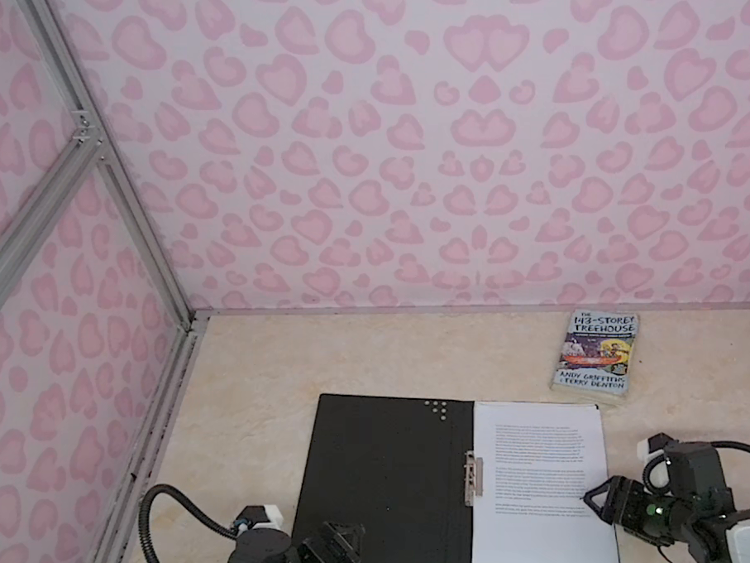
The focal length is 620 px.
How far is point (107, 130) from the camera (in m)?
0.956
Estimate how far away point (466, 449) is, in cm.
102.4
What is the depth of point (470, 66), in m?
0.919
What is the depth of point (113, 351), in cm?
104.2
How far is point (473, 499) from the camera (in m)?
0.966
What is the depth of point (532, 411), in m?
1.078
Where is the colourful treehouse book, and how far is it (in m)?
(594, 361), 1.120 m
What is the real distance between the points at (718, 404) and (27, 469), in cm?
108.1
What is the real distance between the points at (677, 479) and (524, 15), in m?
0.662
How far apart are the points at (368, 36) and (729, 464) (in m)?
0.863
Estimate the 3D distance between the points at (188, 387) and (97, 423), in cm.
16.9
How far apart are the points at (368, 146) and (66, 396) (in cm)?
59.9
